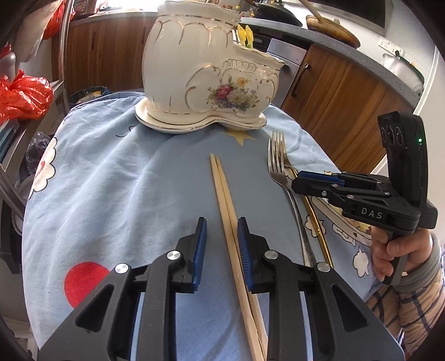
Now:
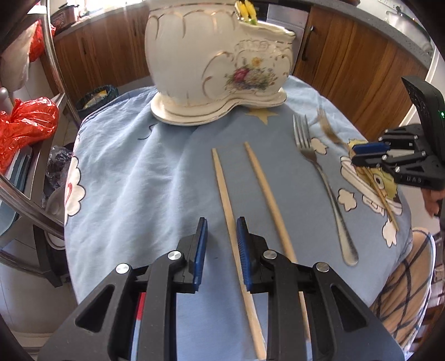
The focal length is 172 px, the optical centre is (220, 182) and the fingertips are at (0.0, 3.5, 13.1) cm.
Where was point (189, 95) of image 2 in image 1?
[171, 101]
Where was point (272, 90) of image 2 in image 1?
[252, 112]
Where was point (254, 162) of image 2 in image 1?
[221, 177]
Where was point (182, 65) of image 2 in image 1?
[171, 71]
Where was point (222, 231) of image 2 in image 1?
[178, 234]
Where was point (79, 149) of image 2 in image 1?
[61, 132]
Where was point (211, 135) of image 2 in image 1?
[185, 145]
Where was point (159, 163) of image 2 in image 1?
[128, 161]
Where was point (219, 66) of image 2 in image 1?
[204, 78]
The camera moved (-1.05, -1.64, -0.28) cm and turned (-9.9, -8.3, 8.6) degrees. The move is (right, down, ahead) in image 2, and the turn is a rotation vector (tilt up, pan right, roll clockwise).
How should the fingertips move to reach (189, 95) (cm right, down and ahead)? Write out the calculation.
Same point in image 1: (171, 101)
Lens distortion: large, but it has little effect on this depth
With the camera's turn undone = (171, 101) rotated by (9.9, 8.3, -8.6) degrees = (179, 72)
Parallax in y = 72 - 95 = -23 px
Pixels from centre = 72 - 182 = -110 px
Depth = (focal length * move down - pixels from centre * move ahead) / parallax = (172 * (-1.64) - (-110) * (-0.28)) / (-23) = (-282.08 - 30.8) / (-23) = -312.88 / (-23) = 13.6 cm
Right of the camera: about -2.8 cm
Down from the camera: about -7.7 cm
From the fingertips = (right, down, depth) - fingertips = (-2.8, -7.7, 13.6) - (0.0, 3.5, 13.1) = (-2.8, -11.2, 0.5) cm
If I closed now, would that point be between the fingertips? no
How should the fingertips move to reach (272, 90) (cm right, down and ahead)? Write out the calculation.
Same point in image 1: (252, 112)
Lens distortion: too large to triangulate
Depth by eye: about 17.8 cm
Right of the camera: about 6.2 cm
Down from the camera: about -11.1 cm
From the fingertips = (right, down, depth) - fingertips = (6.2, -11.1, 17.8) - (0.0, 3.5, 13.1) = (6.2, -14.6, 4.7) cm
If I closed now, would that point be between the fingertips? no
